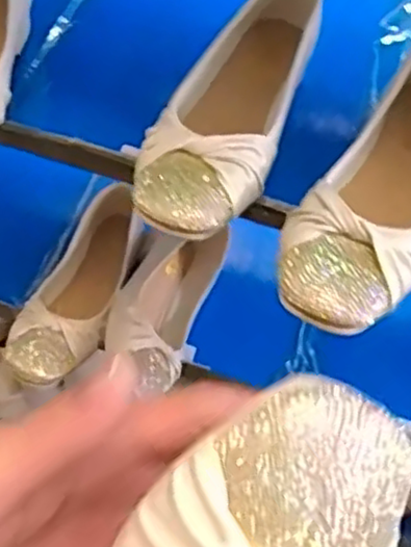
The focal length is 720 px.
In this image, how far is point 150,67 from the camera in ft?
2.09

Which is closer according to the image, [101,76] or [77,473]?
[77,473]

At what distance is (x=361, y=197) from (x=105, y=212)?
366mm

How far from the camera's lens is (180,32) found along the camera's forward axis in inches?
26.30

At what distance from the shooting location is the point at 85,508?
26.6cm

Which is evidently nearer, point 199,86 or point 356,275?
point 356,275

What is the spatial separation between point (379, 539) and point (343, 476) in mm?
22

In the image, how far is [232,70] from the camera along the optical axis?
55.0 cm

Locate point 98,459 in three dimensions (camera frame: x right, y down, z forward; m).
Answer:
(-0.037, 0.064, 0.250)

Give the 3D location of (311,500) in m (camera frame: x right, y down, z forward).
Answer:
(0.029, 0.062, 0.200)

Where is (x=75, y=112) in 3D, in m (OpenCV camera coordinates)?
(-0.107, -0.133, 0.584)

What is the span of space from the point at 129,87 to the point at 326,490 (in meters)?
0.48

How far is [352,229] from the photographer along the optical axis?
0.42 meters

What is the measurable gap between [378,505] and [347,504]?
0.42 inches

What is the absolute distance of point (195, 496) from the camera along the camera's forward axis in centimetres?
19.7

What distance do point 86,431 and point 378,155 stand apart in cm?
36.1

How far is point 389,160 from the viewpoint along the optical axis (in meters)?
0.51

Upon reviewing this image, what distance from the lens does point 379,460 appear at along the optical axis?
20.7 cm

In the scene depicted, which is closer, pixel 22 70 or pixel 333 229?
pixel 333 229

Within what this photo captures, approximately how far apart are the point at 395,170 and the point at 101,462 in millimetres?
334

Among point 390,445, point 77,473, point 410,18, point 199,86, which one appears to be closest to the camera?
point 390,445

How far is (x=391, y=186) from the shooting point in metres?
0.50

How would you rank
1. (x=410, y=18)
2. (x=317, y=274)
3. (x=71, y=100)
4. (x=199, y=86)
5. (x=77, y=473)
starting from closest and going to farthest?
(x=77, y=473) → (x=317, y=274) → (x=199, y=86) → (x=71, y=100) → (x=410, y=18)
